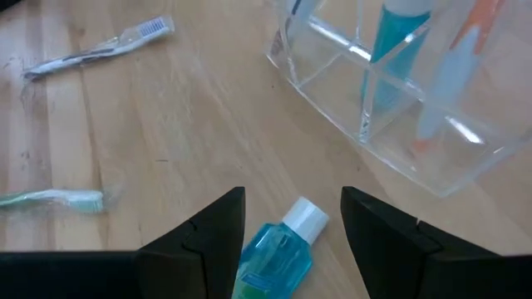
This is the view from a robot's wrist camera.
Scanning the picture right to left like Arabic text, which would you reach first, the blue-and-white toothbrush seen at (x=155, y=28) or the white cap seen at (x=305, y=219)?
the white cap
Suppose a depth sensor's output is colored so far things are bright and near things are dark. Which of the blue-and-white toothbrush seen at (x=155, y=28) or the white cap seen at (x=305, y=219) shows up darker?
the white cap
Suppose a depth sensor read the blue-and-white toothbrush seen at (x=155, y=28) as exactly as far away as the white cap seen at (x=305, y=219), and the reading for the white cap seen at (x=305, y=219) was accurate. Was the reading for the blue-and-white toothbrush seen at (x=155, y=28) too high or too low?
too low
If the arm picks up objects in order from the right of the image to the left, which does it grab first, the white cap seen at (x=305, y=219) or the blue-and-white toothbrush seen at (x=155, y=28)?
the white cap
